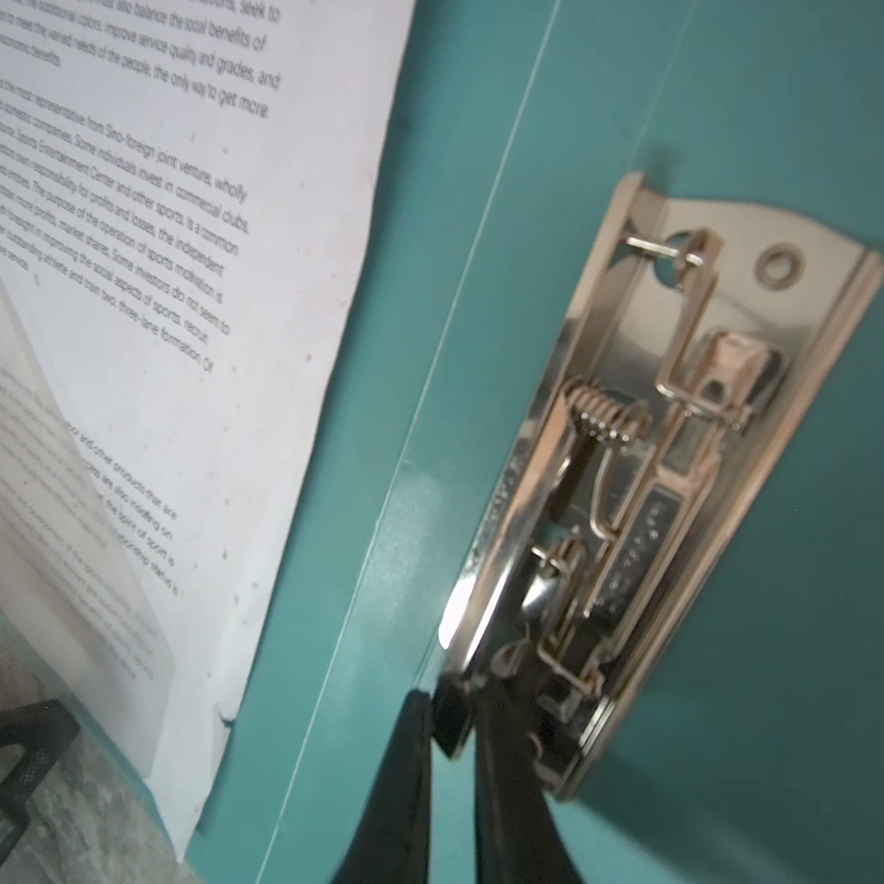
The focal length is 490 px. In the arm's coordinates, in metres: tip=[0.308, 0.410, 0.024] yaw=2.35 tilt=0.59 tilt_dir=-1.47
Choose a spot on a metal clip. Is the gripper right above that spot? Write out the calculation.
Metal clip: at (674, 459)
Going straight down, the gripper lands at: (457, 692)
Gap right in the image ~ 0.039 m
Gap up in the image ~ 0.049 m
Image right, in the arm's axes = (cos(yaw), sin(yaw)) = (cos(2.35), sin(2.35)) = (-0.703, 0.711)
Image up, in the arm's axes = (-sin(yaw), cos(yaw)) = (-0.711, -0.703)
Move = gap right * image right + gap up * image up = 0.039 * (-0.703, 0.711) + 0.049 * (-0.711, -0.703) = (-0.062, -0.007) m
Goal = tip + move = (0.308, 0.410) + (-0.062, -0.007) = (0.246, 0.403) m
Distance to move = sqrt((-0.062)**2 + (-0.007)**2) = 0.062 m
Lined up (within 0.02 m)? 0.062 >= 0.02, so no
